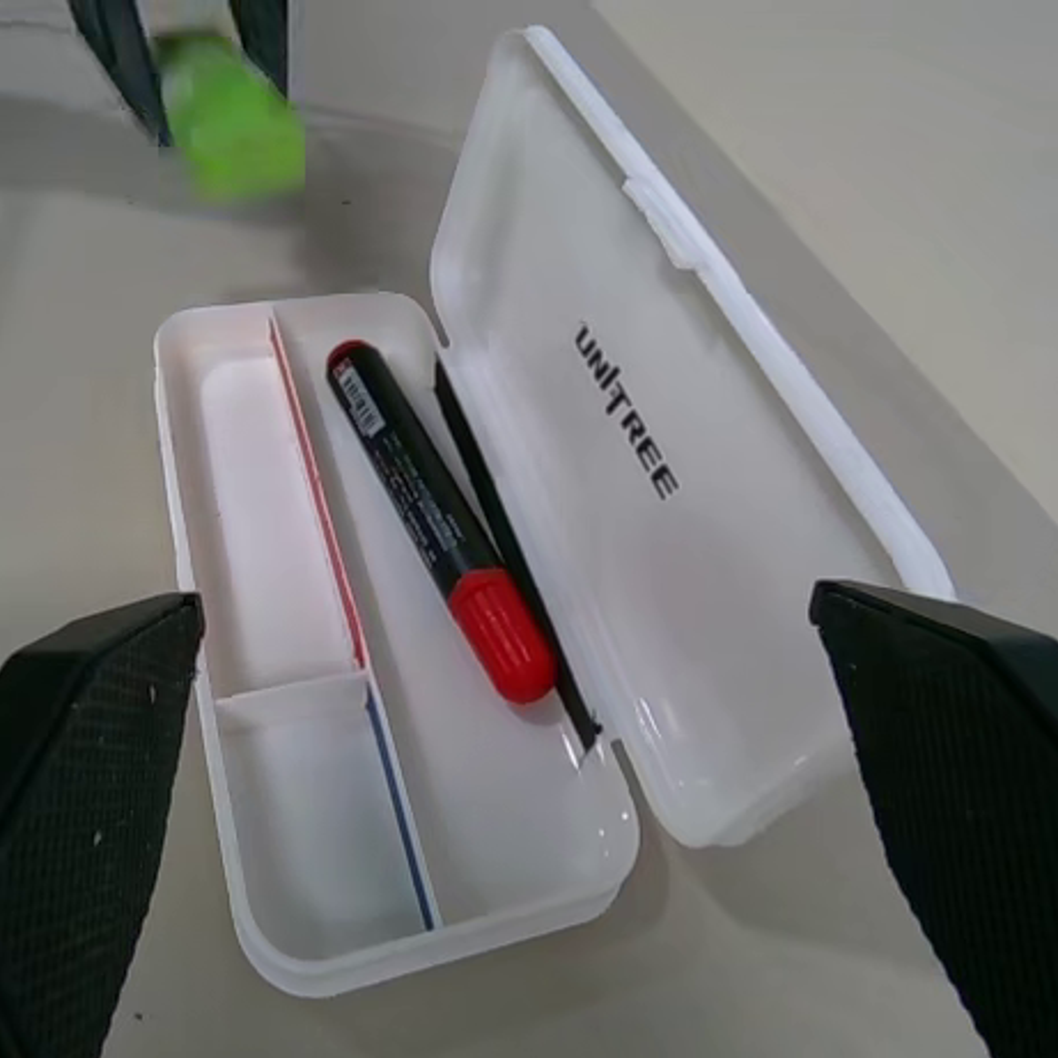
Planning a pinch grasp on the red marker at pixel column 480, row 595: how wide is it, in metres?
0.017 metres.
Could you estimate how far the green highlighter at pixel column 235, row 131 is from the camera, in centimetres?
22.8 centimetres.
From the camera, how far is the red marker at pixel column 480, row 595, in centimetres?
23.0 centimetres.
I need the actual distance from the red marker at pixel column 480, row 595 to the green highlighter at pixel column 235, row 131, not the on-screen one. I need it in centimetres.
13.3 centimetres.
